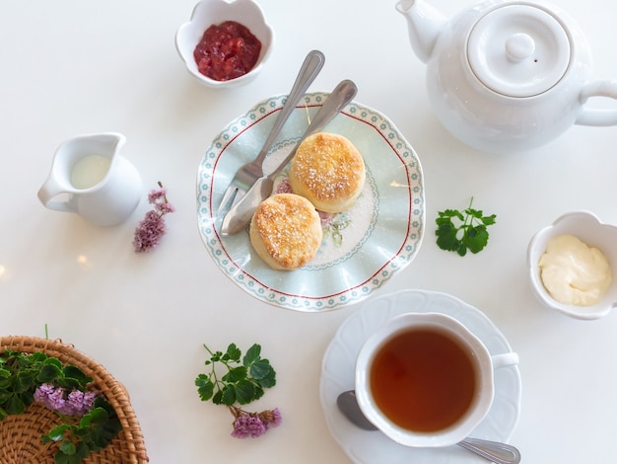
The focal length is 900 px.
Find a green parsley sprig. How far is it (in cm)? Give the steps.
Location: (236, 376)
Opposite edges: (197, 386), (271, 367)
Size in the image = √((271 − 197)² + (386 − 367)²) = 76 px
True size ≈ 6.1 cm
Depth = focal length × true size / size in the image = 900 × 6.1 / 76 = 72.2 cm
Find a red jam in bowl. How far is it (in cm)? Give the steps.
Location: (227, 51)
Opposite edges: (197, 63), (257, 38)
Size in the image = √((257 − 197)² + (63 − 38)²) = 65 px
True size ≈ 5.5 cm
Depth = focal length × true size / size in the image = 900 × 5.5 / 65 = 76.2 cm
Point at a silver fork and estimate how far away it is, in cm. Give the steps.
Location: (286, 112)
Opposite edges: (217, 214), (321, 52)
Size in the image = √((321 − 217)² + (214 − 52)²) = 193 px
True size ≈ 15.6 cm
Depth = focal length × true size / size in the image = 900 × 15.6 / 193 = 72.7 cm
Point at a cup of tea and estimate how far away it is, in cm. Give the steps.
Location: (427, 380)
Opposite edges: (356, 380), (517, 360)
Size in the image = √((517 − 356)² + (380 − 360)²) = 162 px
True size ≈ 12.6 cm
Depth = focal length × true size / size in the image = 900 × 12.6 / 162 = 70.0 cm
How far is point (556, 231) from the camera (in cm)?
72.6
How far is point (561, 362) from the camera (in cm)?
74.2
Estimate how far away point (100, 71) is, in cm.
79.7
